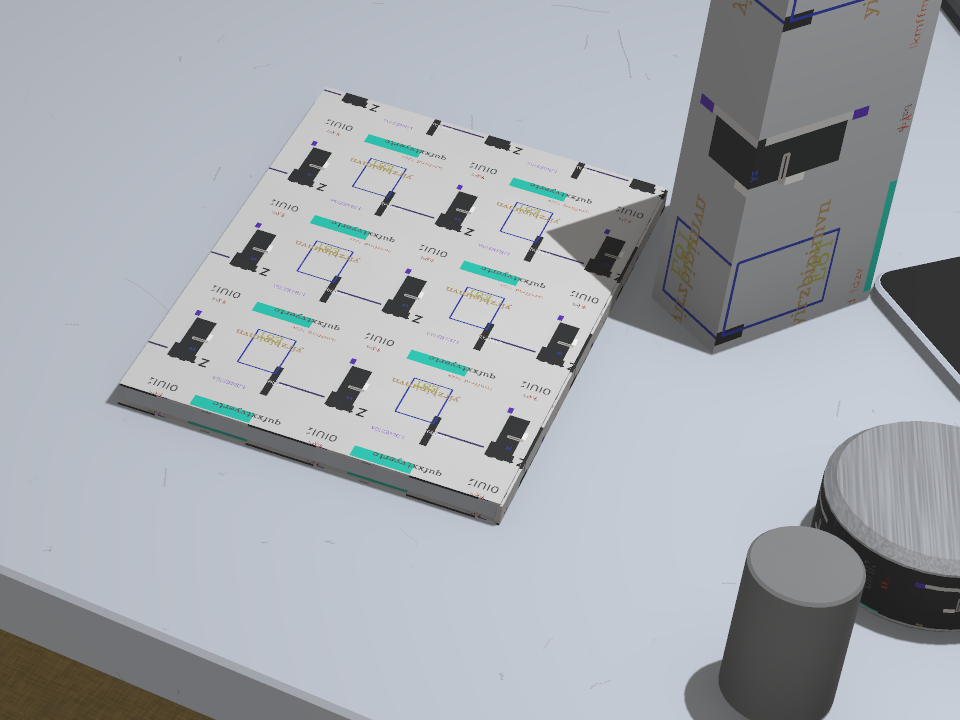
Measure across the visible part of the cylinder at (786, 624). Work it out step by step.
Actual size ≈ 4.1 cm
Opposite edges: (733, 612), (849, 639)
Size in pixels = √((849 − 733)² + (639 − 612)²) = 119 px
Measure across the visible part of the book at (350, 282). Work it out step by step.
Actual size ≈ 15.2 cm
Opposite edges: (219, 241), (585, 357)
Size in pixels = √((585 − 219)² + (357 − 241)²) = 384 px
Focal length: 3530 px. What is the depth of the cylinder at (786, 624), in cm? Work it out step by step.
Distance = focal length × actual size / size in pixels = 3530 × 4.1 / 119 = 121.6 cm
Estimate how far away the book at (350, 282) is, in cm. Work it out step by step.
Distance = focal length × actual size / size in pixels = 3530 × 15.2 / 384 = 139.7 cm
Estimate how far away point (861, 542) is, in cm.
126.0
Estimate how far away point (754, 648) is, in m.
1.21
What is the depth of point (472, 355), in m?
1.35
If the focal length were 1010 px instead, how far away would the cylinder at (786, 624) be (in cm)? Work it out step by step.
Distance = focal length × actual size / size in pixels = 1010 × 4.1 / 119 = 34.8 cm
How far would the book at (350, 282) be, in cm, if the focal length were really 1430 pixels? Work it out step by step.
Distance = focal length × actual size / size in pixels = 1430 × 15.2 / 384 = 56.6 cm
